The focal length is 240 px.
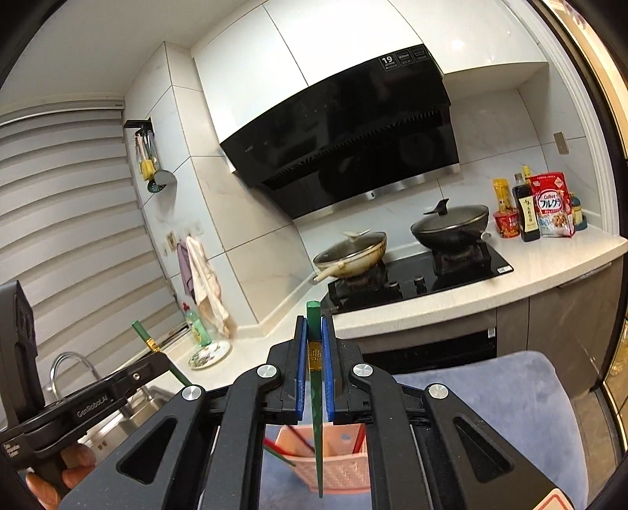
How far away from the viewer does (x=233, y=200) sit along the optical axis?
3.121ft

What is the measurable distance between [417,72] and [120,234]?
138.1 centimetres

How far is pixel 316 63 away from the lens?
26.15 inches

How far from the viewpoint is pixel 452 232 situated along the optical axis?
70.0 centimetres

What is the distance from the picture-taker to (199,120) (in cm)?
83.8

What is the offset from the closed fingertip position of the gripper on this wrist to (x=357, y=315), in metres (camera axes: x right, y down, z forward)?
(0.141, 0.137, 0.674)

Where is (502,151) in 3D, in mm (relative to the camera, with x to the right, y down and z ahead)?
(910, -547, 824)

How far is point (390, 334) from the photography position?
2.326 feet

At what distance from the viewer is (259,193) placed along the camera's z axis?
44.36 inches

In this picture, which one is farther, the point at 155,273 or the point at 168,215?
the point at 155,273

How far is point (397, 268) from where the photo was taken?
1060 mm

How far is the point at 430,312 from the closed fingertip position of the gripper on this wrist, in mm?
606

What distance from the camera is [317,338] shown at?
11.3 centimetres

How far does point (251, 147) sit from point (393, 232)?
30.74 inches

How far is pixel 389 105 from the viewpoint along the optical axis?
68.7cm

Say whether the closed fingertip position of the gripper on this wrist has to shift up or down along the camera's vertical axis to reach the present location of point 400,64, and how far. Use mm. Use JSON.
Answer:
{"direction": "up", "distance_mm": 695}

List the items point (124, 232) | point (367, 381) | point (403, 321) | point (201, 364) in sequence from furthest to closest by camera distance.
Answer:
point (124, 232), point (201, 364), point (403, 321), point (367, 381)

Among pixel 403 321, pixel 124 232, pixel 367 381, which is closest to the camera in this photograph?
pixel 367 381

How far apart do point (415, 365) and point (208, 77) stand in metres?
1.49

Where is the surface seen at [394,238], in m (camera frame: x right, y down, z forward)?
(0.401, -0.127, 1.188)

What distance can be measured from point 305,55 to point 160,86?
68.1cm

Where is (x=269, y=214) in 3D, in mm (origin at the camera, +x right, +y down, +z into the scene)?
(-226, -244, 1163)

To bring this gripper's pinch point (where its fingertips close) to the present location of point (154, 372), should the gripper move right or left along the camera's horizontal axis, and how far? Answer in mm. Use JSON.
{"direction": "left", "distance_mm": 128}

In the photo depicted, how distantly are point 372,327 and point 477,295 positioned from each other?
1.104 ft

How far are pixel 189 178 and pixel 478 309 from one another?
3.538ft

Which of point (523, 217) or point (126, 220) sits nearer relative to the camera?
point (523, 217)

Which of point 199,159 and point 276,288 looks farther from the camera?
point 276,288
